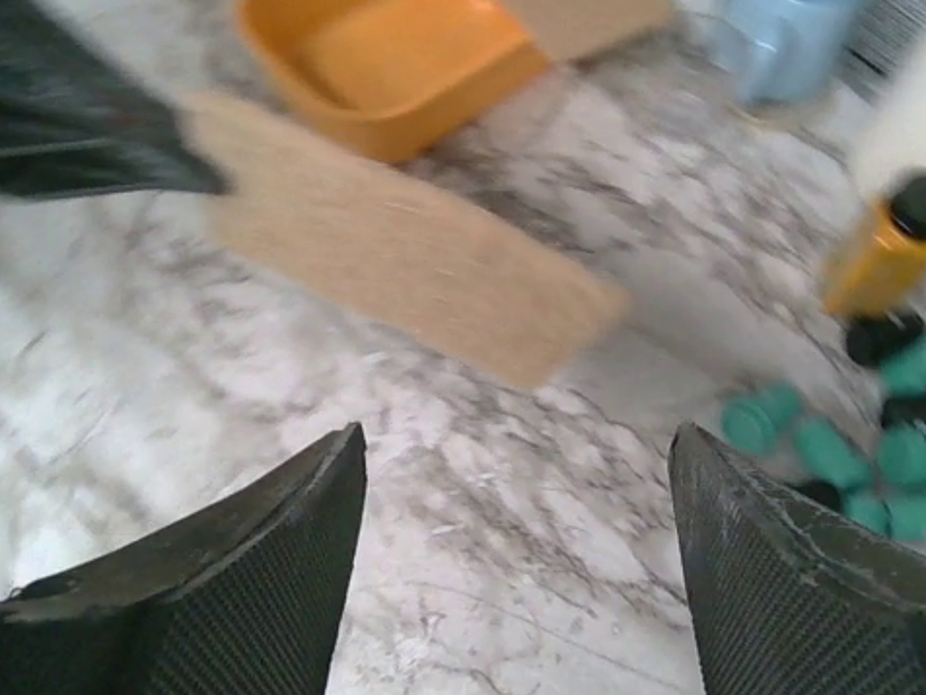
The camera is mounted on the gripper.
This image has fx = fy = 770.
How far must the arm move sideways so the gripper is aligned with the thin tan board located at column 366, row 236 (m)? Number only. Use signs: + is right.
-0.047
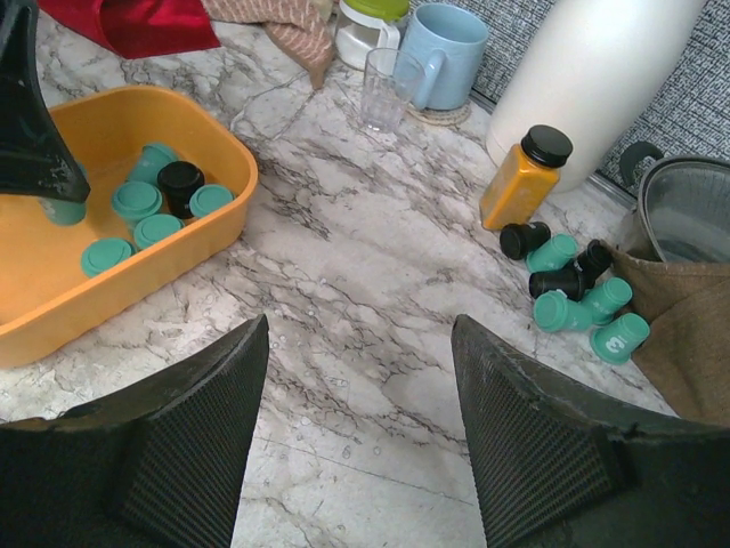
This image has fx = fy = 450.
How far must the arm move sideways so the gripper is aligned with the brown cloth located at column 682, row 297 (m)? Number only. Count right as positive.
0.257
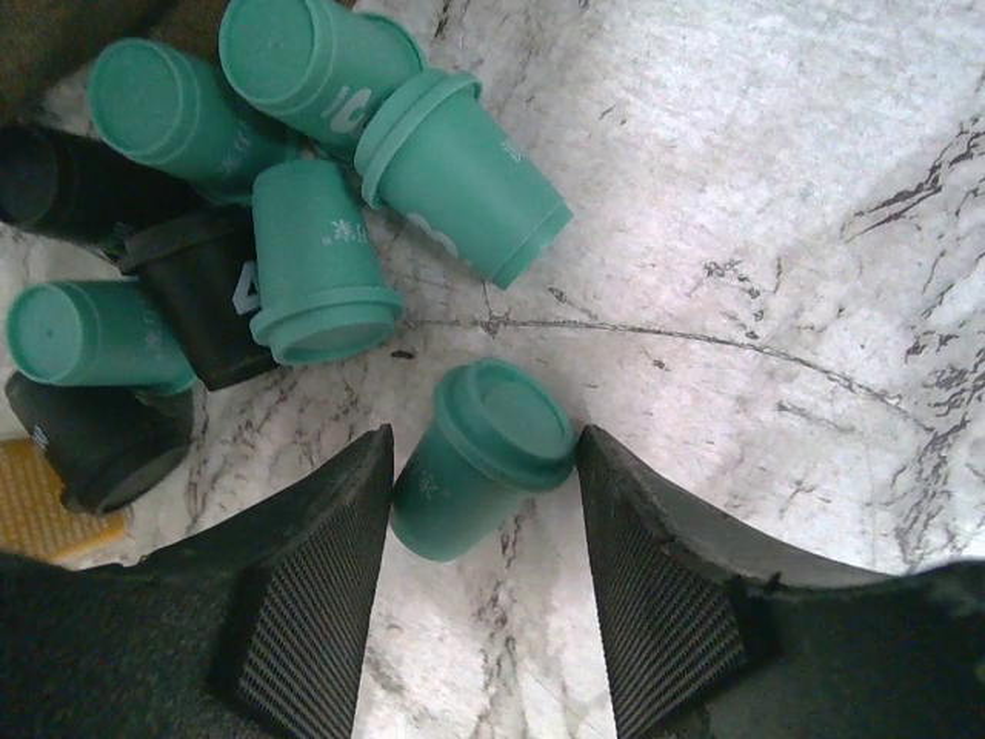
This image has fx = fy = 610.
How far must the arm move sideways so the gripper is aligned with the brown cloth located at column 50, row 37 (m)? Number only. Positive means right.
-0.087
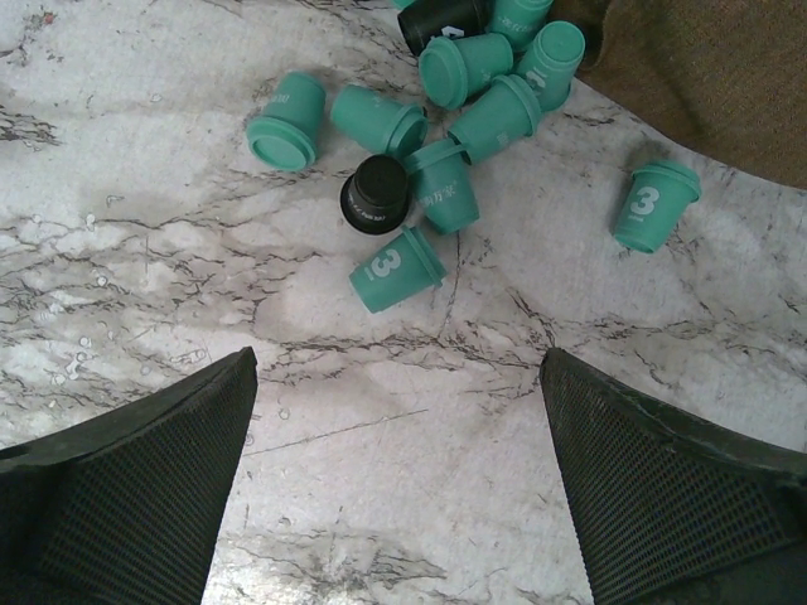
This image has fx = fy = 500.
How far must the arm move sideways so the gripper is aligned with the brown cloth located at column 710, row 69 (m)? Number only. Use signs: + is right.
0.146
